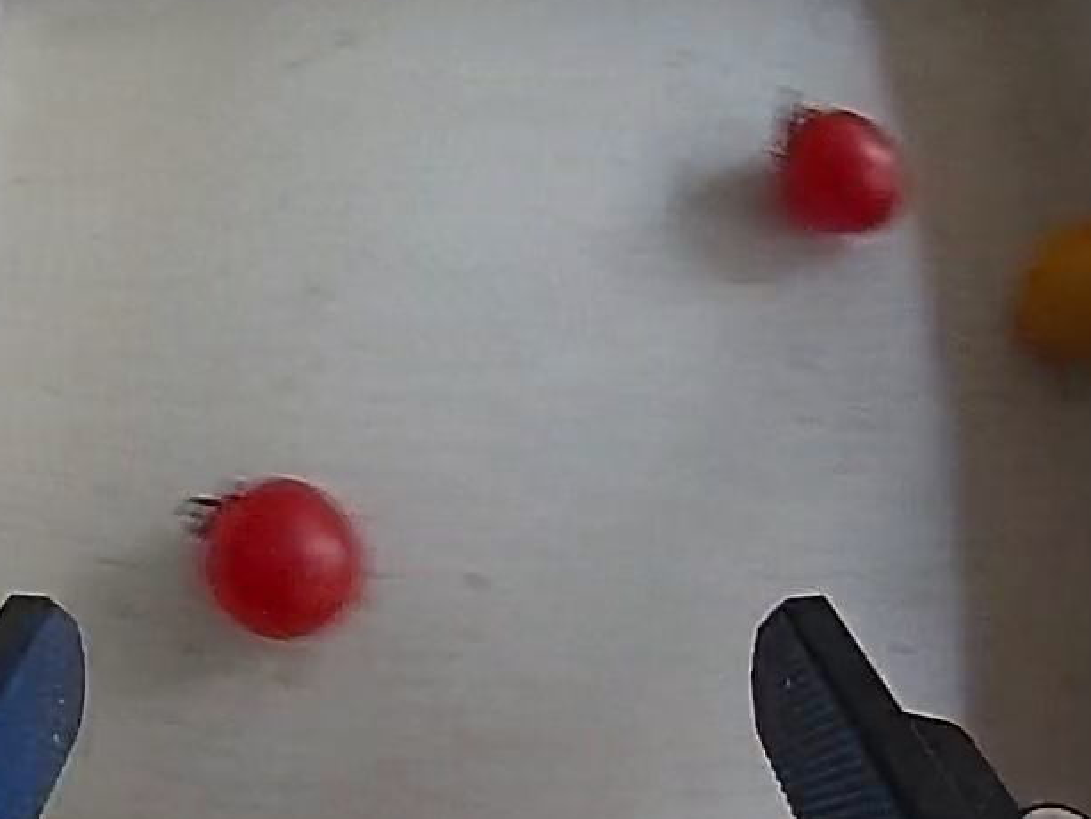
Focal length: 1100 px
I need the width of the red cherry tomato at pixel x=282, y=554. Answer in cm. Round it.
2

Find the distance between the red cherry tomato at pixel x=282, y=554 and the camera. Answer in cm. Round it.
14

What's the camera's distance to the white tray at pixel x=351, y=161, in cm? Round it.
18

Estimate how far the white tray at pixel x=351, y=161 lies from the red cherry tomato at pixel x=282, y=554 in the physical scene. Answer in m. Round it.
0.07

